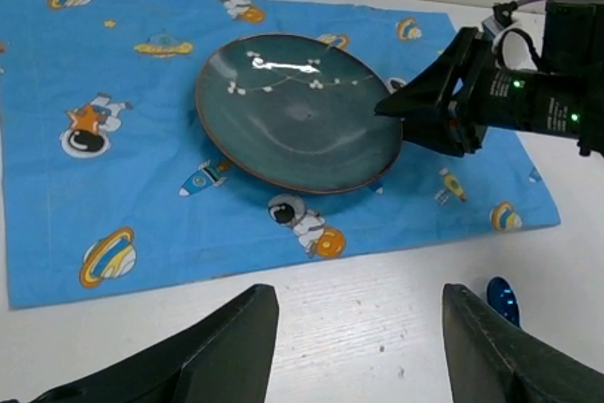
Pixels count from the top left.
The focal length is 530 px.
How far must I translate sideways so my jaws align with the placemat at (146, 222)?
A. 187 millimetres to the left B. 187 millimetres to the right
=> A.
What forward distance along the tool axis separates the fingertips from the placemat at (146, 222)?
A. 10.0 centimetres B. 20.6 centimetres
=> B.
